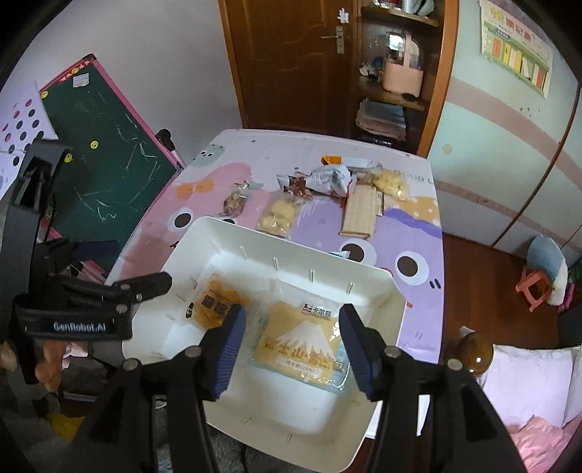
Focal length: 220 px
Input: I want the one farther from the camera, the spot at pixel [334, 93] or the spot at pixel [353, 250].
(a) the spot at pixel [353, 250]
(b) the spot at pixel [334, 93]
Output: (b) the spot at pixel [334, 93]
Input: I want the one farther from the camera, the spot at pixel [144, 304] or the spot at pixel [197, 240].
(a) the spot at pixel [144, 304]
(b) the spot at pixel [197, 240]
Output: (b) the spot at pixel [197, 240]
Input: Compute the depth of the spot at pixel [247, 292] in camera coordinates.
(a) 314 mm
(b) 217 mm
(c) 150 mm
Output: (a) 314 mm
Input: what's the real distance the spot at pixel [310, 310] to the spot at pixel [334, 93]
(a) 1426 mm
(b) 2760 mm
Output: (a) 1426 mm
Input: Can you estimate how far the spot at pixel [144, 304] is from the spot at pixel [353, 250]?
(a) 194 mm
(b) 335 mm
Output: (b) 335 mm
Input: From the camera's point of view, is the spot at pixel [310, 310] more than 700 mm away?
(a) No
(b) Yes
Output: (a) No
Input: Give me the depth of the spot at pixel [438, 336].
(a) 187 mm
(b) 273 mm
Output: (b) 273 mm
Input: Can you measure the spot at pixel [197, 240] to the spot at pixel [438, 336]?
(a) 408 mm
(b) 2524 mm
(c) 1375 mm
(d) 749 mm
Output: (a) 408 mm
